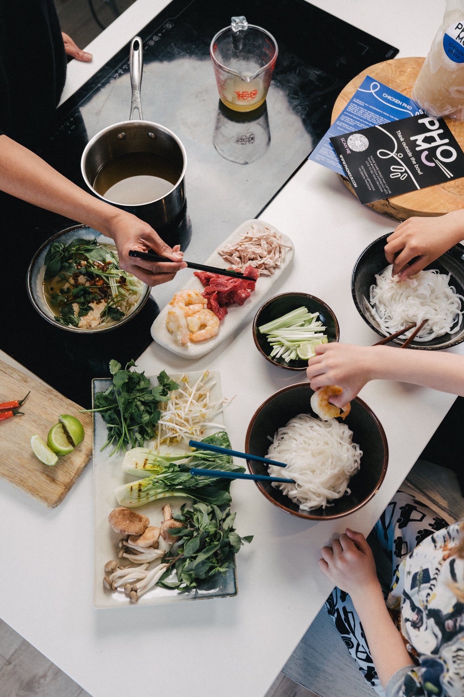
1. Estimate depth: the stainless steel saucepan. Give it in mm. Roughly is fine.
1113mm.
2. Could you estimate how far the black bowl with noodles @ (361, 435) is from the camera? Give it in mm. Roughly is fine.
948mm.
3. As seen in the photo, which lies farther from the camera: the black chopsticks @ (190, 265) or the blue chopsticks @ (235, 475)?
The black chopsticks.
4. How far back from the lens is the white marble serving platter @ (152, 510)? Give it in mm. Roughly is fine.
945mm.
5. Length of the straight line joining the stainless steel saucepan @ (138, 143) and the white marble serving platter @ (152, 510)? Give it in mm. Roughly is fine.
607mm.
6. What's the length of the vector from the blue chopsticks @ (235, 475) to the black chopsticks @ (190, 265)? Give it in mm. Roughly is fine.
326mm.
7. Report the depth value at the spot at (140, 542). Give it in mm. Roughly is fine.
904mm.
